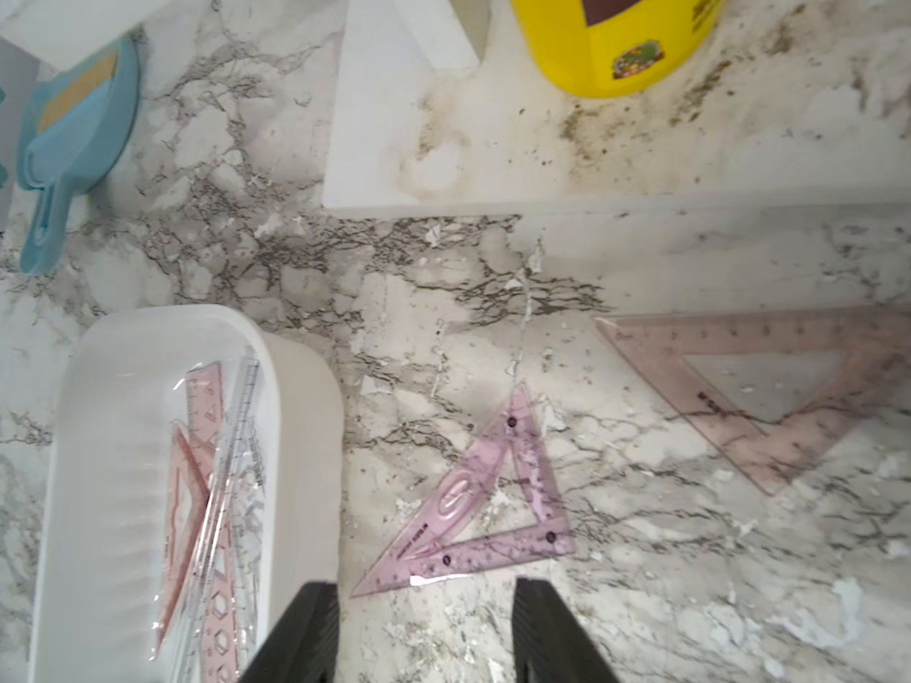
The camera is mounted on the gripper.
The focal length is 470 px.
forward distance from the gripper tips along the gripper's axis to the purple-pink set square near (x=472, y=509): 3.9 in
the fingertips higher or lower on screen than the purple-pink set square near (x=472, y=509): lower
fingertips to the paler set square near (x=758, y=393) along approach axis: 3.4 in
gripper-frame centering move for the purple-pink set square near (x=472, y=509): 1.0 in right, 2.8 in down
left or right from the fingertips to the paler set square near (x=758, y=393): right
